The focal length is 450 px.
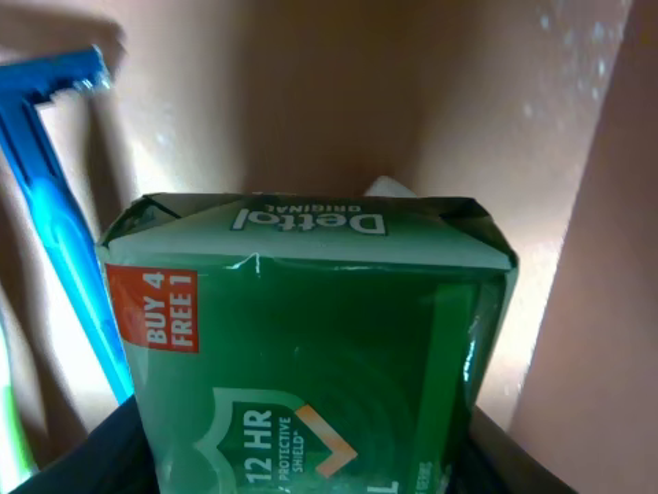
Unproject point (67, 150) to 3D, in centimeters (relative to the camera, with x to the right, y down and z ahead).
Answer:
(-6.6, -2.5, 10.9)

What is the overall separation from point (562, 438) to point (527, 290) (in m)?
0.043

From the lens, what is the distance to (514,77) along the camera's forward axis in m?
0.110

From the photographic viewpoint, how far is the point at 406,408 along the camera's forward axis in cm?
6.1

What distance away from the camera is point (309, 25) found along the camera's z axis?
0.102 meters

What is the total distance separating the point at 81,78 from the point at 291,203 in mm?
61

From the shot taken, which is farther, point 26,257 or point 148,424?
point 26,257

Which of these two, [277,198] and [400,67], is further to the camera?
[400,67]

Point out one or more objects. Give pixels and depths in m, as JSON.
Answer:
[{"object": "green Dettol soap pack", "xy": [307, 358], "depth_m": 0.058}, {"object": "blue razor", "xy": [48, 206], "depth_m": 0.090}]

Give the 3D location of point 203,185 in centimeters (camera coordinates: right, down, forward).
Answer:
(-3.3, -1.6, 11.6)

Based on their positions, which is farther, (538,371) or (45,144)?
(538,371)

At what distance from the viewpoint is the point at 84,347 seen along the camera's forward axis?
0.438ft

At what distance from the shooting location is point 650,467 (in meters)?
0.101

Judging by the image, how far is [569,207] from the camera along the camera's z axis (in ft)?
0.414

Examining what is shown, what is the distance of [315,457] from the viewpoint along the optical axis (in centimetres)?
6.4

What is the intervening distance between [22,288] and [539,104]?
0.150 meters

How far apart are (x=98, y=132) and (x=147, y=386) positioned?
0.075 metres

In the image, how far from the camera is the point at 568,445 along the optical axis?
12.9cm
